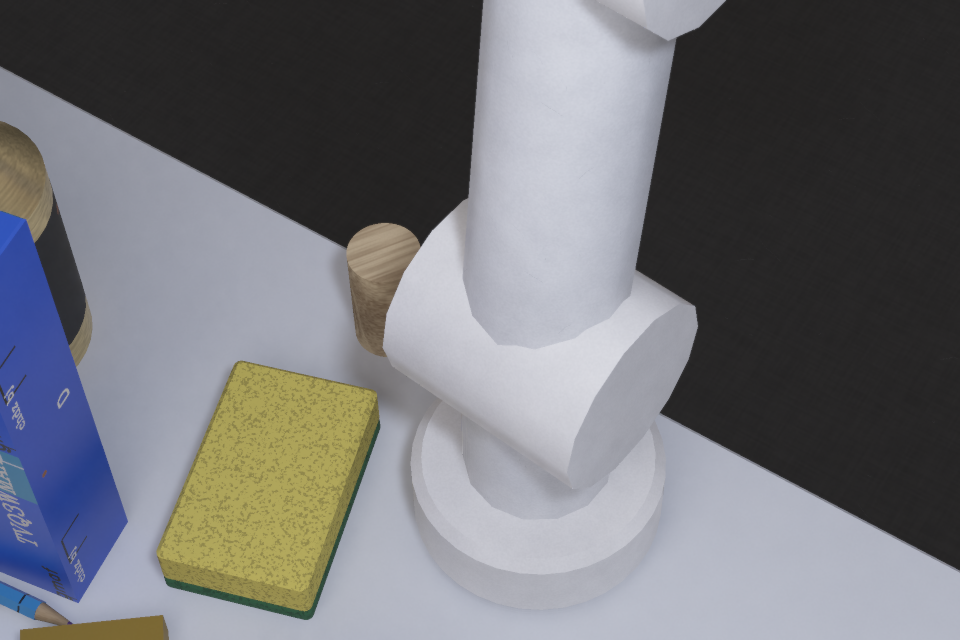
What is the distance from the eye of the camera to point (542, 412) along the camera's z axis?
587 mm

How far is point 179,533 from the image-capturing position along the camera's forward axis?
67.8 centimetres

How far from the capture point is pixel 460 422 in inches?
27.23

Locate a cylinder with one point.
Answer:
[377, 277]

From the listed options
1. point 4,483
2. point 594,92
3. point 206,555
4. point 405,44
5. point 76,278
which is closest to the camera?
point 594,92

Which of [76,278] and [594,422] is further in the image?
[76,278]

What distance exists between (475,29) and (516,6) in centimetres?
145.5

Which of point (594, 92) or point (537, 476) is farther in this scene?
point (537, 476)

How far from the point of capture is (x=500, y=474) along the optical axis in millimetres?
650

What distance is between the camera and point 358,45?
1.92 m

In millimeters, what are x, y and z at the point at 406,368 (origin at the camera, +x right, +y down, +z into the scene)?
(-24, 16, 624)

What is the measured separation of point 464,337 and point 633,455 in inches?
4.45

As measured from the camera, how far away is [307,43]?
75.74 inches

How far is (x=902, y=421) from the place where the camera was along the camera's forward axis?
1.65 meters

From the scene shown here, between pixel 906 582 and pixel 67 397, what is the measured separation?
0.31 metres

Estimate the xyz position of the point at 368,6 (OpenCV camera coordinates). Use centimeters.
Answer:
(-11.5, -32.2, 195.3)

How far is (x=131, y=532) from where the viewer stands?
2.320 feet

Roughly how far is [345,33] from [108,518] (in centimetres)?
129.3
